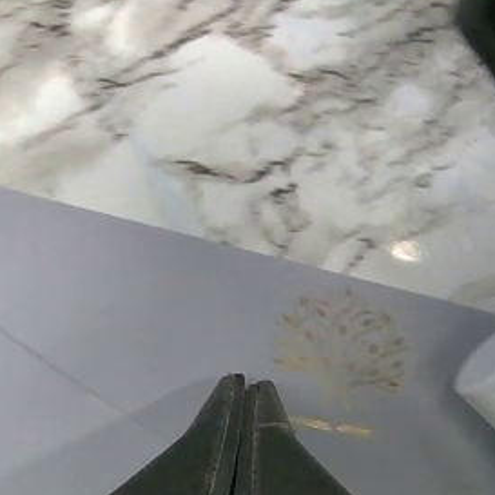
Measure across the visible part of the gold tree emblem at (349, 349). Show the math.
True span ≈ 3.0 cm
Opposite edges: (290, 312), (401, 381)
Span in the image = √((401 − 290)² + (381 − 312)²) = 131 px
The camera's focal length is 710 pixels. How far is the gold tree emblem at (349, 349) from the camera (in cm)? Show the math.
Depth = focal length × true span / span in the image = 710 × 3.0 / 131 = 16.3 cm
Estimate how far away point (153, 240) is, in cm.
16.2
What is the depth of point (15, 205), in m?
0.157
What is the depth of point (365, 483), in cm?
15.5
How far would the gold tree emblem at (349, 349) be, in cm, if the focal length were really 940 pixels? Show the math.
Depth = focal length × true span / span in the image = 940 × 3.0 / 131 = 21.5 cm
